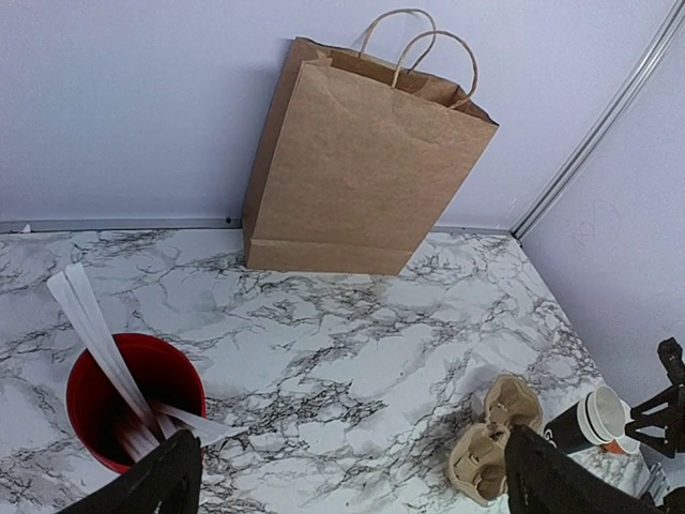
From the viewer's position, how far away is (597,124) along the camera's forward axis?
2.248ft

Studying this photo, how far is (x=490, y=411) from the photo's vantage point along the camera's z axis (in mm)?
482

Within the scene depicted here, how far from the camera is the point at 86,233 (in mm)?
437

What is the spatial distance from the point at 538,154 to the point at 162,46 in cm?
75.5

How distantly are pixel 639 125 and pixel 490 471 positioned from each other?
79.5 cm

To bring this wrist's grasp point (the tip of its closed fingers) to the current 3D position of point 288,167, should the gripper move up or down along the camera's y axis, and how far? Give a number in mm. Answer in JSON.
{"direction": "up", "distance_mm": 162}

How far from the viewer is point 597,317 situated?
73.5 cm

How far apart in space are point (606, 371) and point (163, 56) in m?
1.052

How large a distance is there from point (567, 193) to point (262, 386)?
0.843m

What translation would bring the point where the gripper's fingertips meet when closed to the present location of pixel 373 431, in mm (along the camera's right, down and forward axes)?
(29, 155, 325)

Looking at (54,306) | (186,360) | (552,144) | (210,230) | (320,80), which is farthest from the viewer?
(552,144)

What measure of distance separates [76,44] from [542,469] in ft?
1.687

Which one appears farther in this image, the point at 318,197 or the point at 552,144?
the point at 552,144

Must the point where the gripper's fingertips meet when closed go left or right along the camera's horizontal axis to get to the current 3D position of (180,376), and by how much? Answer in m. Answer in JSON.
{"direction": "left", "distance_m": 0.139}

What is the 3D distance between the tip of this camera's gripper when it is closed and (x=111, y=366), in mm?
224

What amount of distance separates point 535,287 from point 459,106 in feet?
1.658

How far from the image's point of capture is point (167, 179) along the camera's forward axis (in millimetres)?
477

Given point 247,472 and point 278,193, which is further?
point 278,193

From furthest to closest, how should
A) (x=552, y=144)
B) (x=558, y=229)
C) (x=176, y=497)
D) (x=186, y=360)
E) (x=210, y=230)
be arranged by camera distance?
(x=558, y=229) > (x=552, y=144) > (x=210, y=230) > (x=186, y=360) > (x=176, y=497)

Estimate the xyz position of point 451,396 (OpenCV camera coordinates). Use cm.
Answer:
(14.9, 19.4, 49.3)

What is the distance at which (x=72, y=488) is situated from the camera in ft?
0.791

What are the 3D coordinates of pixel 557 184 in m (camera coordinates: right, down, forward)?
(0.535, -0.203, 0.811)

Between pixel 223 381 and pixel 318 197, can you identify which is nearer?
pixel 223 381

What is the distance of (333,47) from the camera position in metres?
0.387

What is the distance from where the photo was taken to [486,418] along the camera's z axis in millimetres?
437

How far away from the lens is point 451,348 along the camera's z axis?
0.555m

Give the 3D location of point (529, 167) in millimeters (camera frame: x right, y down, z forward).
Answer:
(414, -221, 743)
